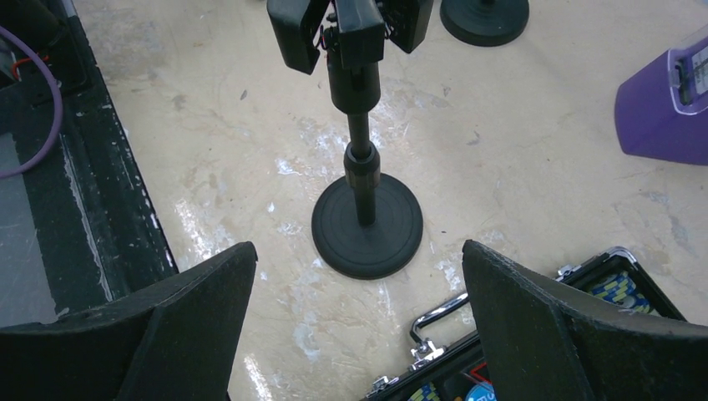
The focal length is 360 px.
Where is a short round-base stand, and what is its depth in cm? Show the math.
Pixel: (370, 251)
Opposite edges: (312, 232), (422, 222)
Apparent size = √((422 - 312)² + (232 - 222)²) = 110 px
True size ≈ 10.8 cm
Distance from the camera = focal length × true size / apparent size = 360 × 10.8 / 110 = 35.3 cm
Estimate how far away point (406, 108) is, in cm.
41.4
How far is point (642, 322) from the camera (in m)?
0.066
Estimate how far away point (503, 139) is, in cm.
39.5
